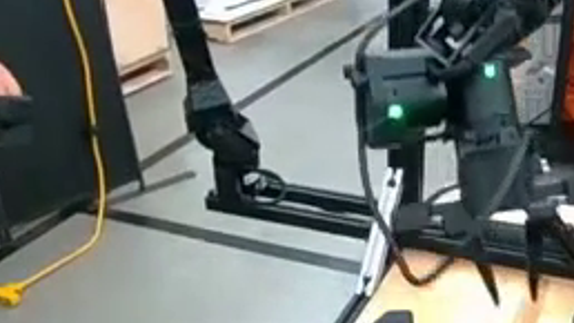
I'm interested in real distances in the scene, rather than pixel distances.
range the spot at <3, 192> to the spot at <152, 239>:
0.48 m
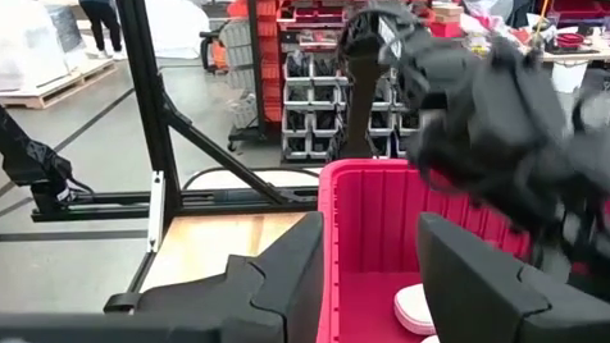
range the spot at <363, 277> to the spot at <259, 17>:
2.06 m
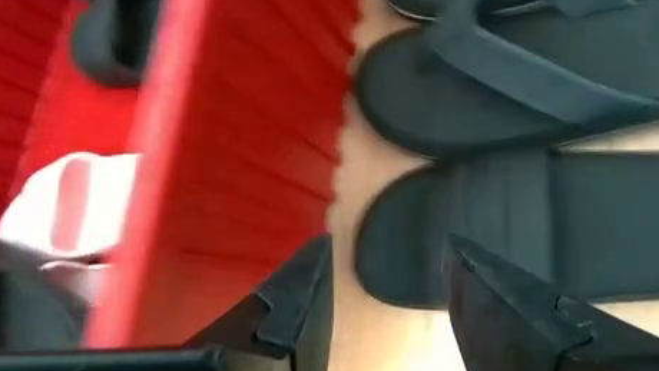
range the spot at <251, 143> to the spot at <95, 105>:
0.34 m
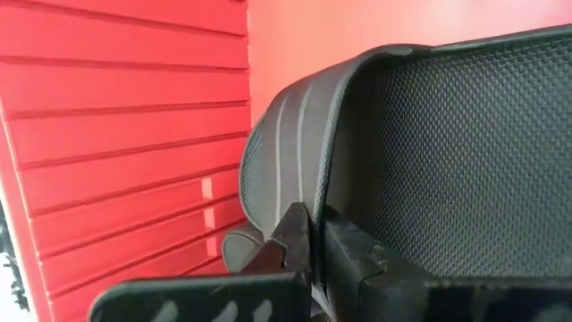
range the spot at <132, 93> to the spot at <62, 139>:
0.06 m
